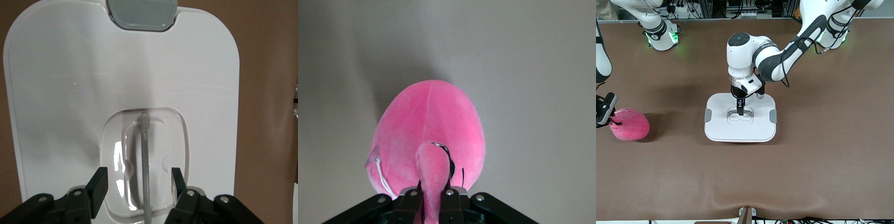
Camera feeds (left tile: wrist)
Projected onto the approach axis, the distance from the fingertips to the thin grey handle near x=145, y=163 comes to 0.9 in.
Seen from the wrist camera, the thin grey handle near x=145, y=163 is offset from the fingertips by 0.2 in right.
